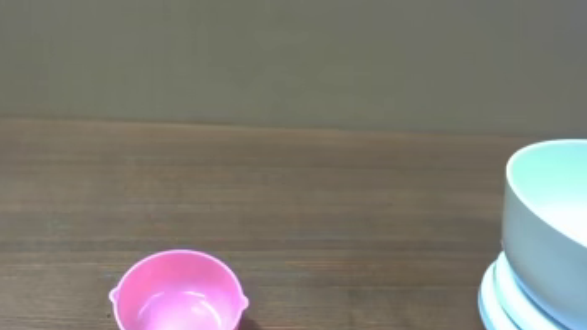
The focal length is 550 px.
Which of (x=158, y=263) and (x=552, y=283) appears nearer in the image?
(x=552, y=283)

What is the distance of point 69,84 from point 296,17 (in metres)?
0.256

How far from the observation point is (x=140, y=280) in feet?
1.030

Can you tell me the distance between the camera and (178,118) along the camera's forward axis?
0.614 meters

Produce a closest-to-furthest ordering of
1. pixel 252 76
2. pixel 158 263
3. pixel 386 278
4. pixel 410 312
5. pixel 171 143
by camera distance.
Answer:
pixel 158 263, pixel 410 312, pixel 386 278, pixel 171 143, pixel 252 76

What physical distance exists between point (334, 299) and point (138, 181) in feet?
0.713

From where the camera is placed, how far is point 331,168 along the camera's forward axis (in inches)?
21.43

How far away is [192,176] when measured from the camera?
1.641 feet

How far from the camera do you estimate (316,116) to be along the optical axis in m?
0.631

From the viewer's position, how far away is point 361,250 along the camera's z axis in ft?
1.388

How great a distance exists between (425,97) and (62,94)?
15.94 inches

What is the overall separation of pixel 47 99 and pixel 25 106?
0.089 ft

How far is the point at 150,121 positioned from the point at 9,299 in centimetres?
30.7

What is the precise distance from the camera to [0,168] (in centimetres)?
48.1

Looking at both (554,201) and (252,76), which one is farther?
(252,76)

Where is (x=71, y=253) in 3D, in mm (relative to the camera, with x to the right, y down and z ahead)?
(-163, 65, 382)

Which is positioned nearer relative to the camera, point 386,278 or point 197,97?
point 386,278

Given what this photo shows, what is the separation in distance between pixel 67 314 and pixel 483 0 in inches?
19.75

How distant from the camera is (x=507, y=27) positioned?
1.990ft

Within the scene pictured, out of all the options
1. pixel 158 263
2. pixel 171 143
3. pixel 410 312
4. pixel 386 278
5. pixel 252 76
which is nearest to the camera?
pixel 158 263

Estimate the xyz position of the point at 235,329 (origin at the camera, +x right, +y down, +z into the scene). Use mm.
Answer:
(-32, 90, 293)

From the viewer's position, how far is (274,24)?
0.579 metres

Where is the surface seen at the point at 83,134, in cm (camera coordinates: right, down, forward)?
(-22.4, -3.2, 55.9)
